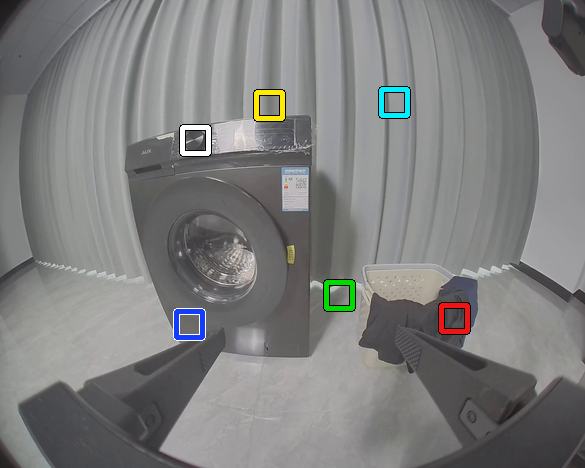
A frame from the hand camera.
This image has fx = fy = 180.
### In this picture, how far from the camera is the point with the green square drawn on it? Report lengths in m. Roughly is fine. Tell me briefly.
1.07m or so.

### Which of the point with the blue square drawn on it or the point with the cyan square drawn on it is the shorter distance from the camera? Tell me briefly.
The closer one is the point with the blue square drawn on it.

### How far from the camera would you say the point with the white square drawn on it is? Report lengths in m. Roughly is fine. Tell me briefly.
About 0.41m.

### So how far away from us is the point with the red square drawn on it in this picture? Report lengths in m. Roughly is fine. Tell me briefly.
Its depth is about 0.41m.

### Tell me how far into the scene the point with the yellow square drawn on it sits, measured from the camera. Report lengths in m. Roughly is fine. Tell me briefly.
It's about 0.84m away.

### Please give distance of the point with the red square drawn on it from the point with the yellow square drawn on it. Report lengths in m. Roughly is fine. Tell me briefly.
It's about 1.21m.

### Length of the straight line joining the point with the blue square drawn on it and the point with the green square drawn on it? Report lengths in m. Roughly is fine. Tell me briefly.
I'd say 0.83m.

